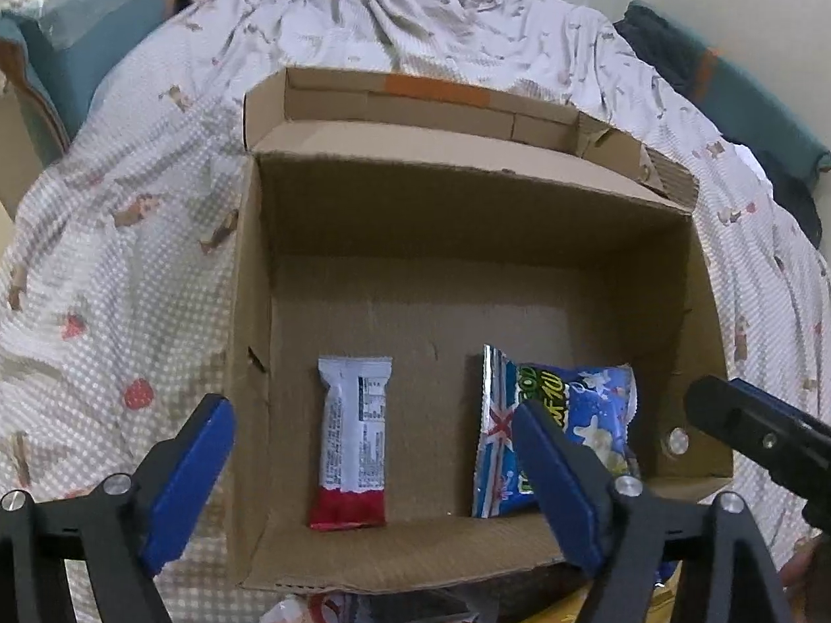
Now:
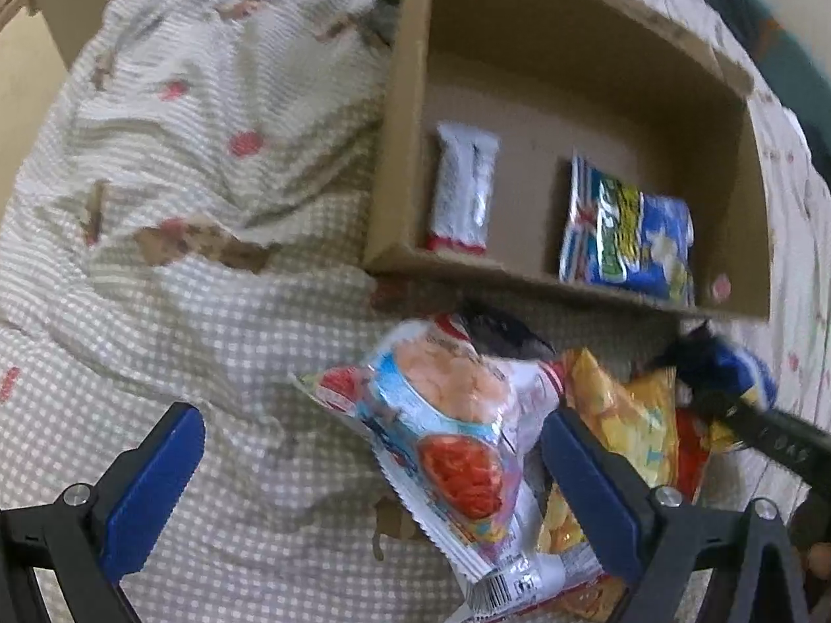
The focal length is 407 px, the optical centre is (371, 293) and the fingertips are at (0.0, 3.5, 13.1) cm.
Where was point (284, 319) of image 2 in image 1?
[185, 588]
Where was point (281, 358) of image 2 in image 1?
[184, 620]
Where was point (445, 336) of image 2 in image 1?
out of view
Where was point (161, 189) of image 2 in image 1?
[66, 450]
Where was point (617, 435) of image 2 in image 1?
out of view
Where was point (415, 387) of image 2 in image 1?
out of view
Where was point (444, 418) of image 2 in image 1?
out of view
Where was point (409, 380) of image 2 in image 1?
out of view
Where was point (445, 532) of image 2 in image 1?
out of view
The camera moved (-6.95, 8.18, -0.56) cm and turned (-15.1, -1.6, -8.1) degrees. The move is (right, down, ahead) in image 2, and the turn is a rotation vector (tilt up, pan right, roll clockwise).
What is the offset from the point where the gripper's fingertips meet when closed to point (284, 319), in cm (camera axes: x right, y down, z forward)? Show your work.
In image 1: (185, 588)
Lens distortion: too large to triangulate
Depth: about 19.7 cm
Right of the camera = (x - centre x) * depth / focal length = (284 - 371) * 19.7 / 407 = -4.2 cm
Down from the camera = (y - centre y) * depth / focal length = (319 - 293) * 19.7 / 407 = 1.3 cm
Offset = (right, down, depth) - fingertips = (-4.2, 1.3, 19.7) - (0.0, 3.5, 13.1) = (-4.2, -2.2, 6.6) cm
Would closing now pinch that exact spot? no
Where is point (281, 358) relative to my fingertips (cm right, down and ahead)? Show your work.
In image 1: (184, 620)
Lens distortion: too large to triangulate
Depth: about 19.0 cm
Right of the camera = (x - centre x) * depth / focal length = (281 - 371) * 19.0 / 407 = -4.2 cm
Down from the camera = (y - centre y) * depth / focal length = (358 - 293) * 19.0 / 407 = 3.0 cm
Offset = (right, down, depth) - fingertips = (-4.2, 3.0, 19.0) - (0.0, 3.5, 13.1) = (-4.2, -0.5, 5.9) cm
Would closing now pinch that exact spot? no
